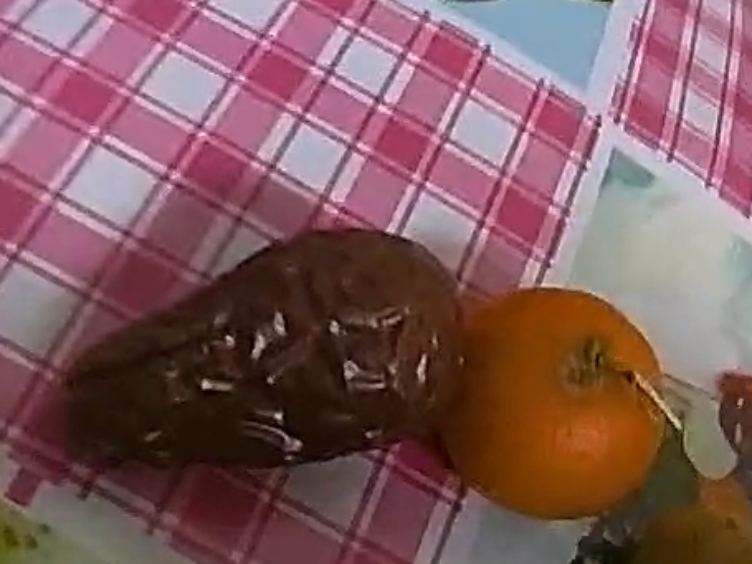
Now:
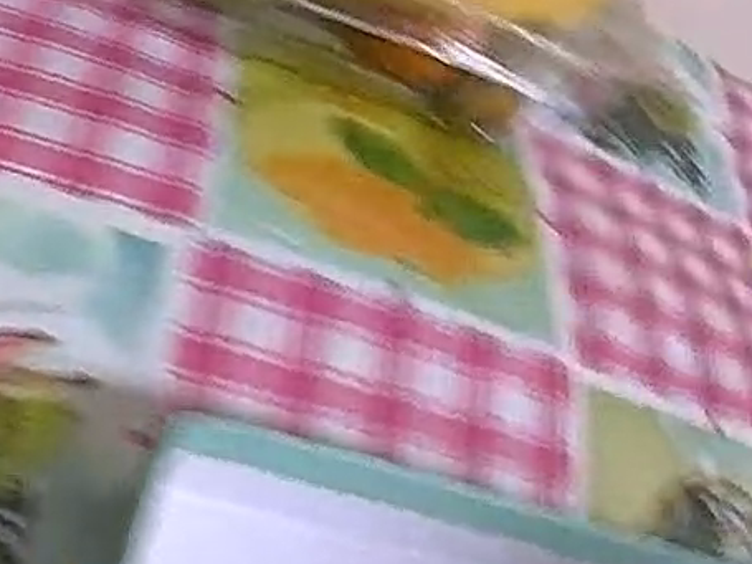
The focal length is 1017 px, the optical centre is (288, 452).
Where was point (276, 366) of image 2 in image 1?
out of view
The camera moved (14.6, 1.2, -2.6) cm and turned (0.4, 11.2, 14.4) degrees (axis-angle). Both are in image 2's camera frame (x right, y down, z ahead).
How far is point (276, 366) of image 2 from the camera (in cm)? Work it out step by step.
In image 1: out of view, so can't triangulate
Depth by eye ≈ 26.6 cm
